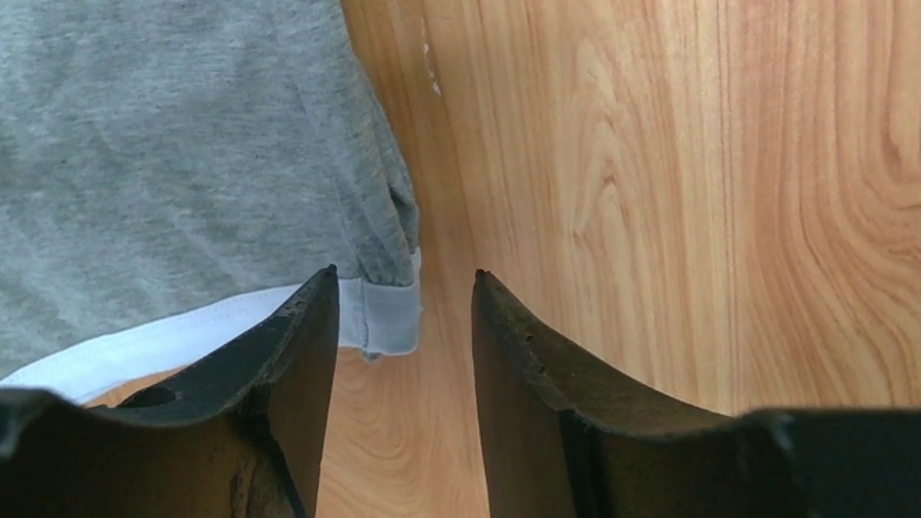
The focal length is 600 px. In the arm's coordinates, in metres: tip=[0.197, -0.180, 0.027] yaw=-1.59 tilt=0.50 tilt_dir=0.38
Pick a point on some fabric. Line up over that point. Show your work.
Fabric: pixel (109, 156)
Spot straight below the gripper: (405, 281)
Offset right in the picture ~ -0.081 m
Offset up in the picture ~ 0.024 m
Picture right, in the arm's axes = (cos(yaw), sin(yaw)) = (cos(-1.59), sin(-1.59)) = (-0.019, -1.000)
Picture up, in the arm's axes = (-sin(yaw), cos(yaw)) = (1.000, -0.019)
Move = offset right * picture right + offset up * picture up = -0.081 * (-0.019, -1.000) + 0.024 * (1.000, -0.019) = (0.026, 0.081) m
New position = tip + move = (0.197, -0.180) + (0.026, 0.081) = (0.223, -0.099) m
Distance to move = sqrt(0.026**2 + 0.081**2) = 0.085 m
Lined up already (within 0.02 m)? 0.085 >= 0.02, so no
